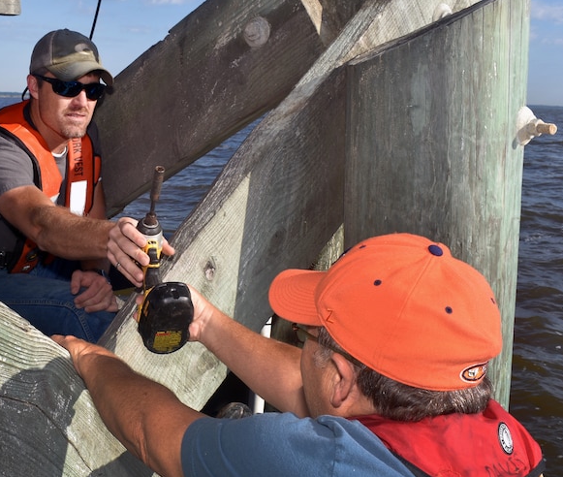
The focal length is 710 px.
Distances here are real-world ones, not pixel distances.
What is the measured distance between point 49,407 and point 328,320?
2.18 ft

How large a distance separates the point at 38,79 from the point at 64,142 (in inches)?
12.3

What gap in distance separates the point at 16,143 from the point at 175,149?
2.51 feet

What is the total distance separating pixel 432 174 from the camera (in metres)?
2.14

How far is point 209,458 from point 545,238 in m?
12.7

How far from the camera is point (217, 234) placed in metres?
2.06

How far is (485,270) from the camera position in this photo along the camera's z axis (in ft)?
7.36

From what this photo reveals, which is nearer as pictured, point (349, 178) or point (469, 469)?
point (469, 469)

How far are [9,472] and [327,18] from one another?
1943mm

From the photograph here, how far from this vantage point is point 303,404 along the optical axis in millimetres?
2270

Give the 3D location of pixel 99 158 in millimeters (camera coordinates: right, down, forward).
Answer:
(-886, -388, 3519)

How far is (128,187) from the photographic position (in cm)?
346

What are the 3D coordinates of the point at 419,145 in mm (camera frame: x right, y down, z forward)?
(411, -276, 2130)

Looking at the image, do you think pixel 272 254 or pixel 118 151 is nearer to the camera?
pixel 272 254

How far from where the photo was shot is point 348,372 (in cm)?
168

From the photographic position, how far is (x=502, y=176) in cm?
215

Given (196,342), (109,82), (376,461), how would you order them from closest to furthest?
(376,461), (196,342), (109,82)

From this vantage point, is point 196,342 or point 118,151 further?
point 118,151

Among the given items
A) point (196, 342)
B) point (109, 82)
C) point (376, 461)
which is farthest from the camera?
point (109, 82)

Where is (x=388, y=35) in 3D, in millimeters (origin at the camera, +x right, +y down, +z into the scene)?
(362, -687, 2432)

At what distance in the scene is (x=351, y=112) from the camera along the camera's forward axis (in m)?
2.26

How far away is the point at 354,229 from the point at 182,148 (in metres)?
1.06

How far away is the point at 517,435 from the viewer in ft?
5.40
